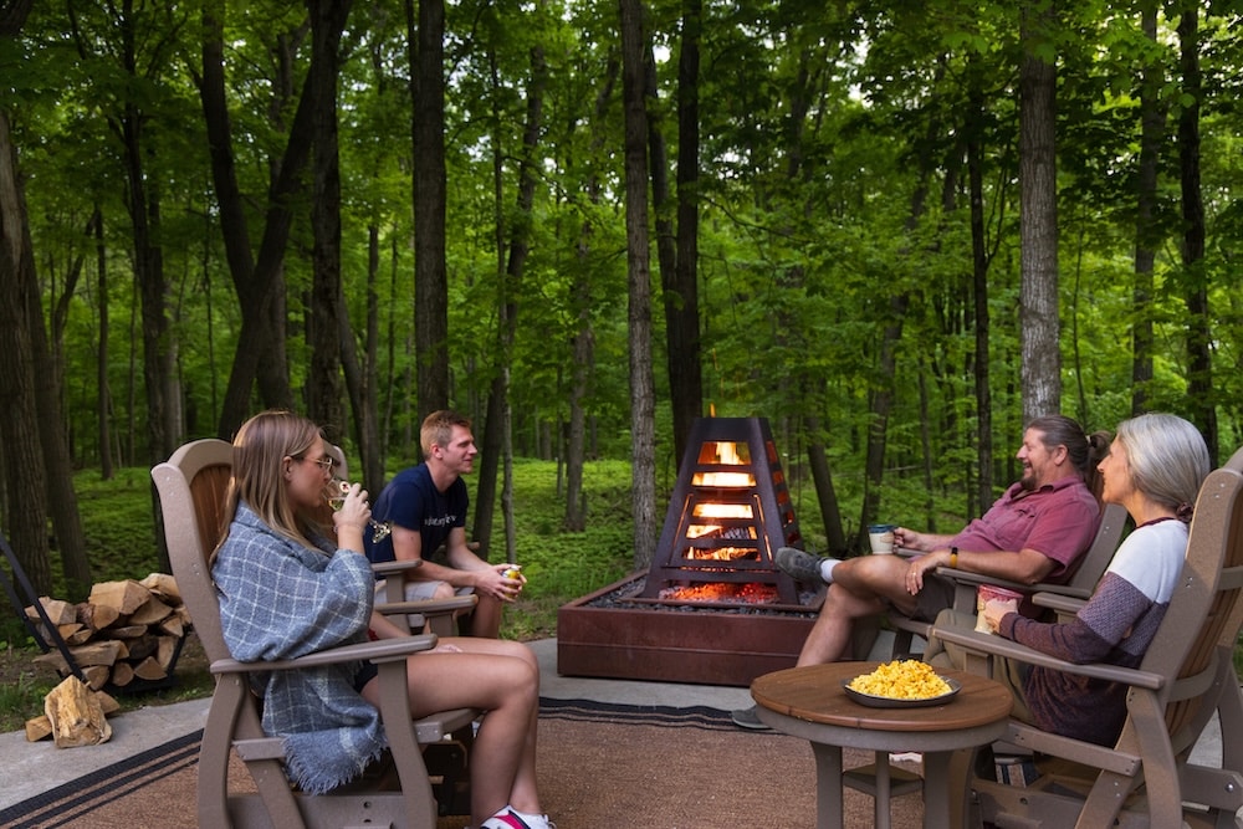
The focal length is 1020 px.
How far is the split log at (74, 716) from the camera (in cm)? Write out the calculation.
Edges: (69, 676), (92, 745)
True span ≈ 31.5 cm
Span in the image = sqrt((92 - 69)^2 + (745 - 676)^2) = 73 px
Depth = focal length * true span / span in the image = 1020 * 31.5 / 73 = 440.1 cm
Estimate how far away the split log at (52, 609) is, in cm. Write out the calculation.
Edges: (26, 609), (76, 621)
True span ≈ 25.0 cm
Span in the image = sqrt((76 - 26)^2 + (621 - 609)^2) = 51 px
Depth = focal length * true span / span in the image = 1020 * 25.0 / 51 = 500.0 cm
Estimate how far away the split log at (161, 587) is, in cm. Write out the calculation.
Edges: (143, 578), (182, 604)
True span ≈ 23.9 cm
Span in the image = sqrt((182 - 143)^2 + (604 - 578)^2) = 47 px
Depth = focal length * true span / span in the image = 1020 * 23.9 / 47 = 518.7 cm
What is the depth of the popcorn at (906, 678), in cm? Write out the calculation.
Edges: (847, 687), (952, 688)
True span ≈ 26.2 cm
Span in the image = sqrt((952 - 847)^2 + (688 - 687)^2) = 105 px
Depth = focal length * true span / span in the image = 1020 * 26.2 / 105 = 254.5 cm
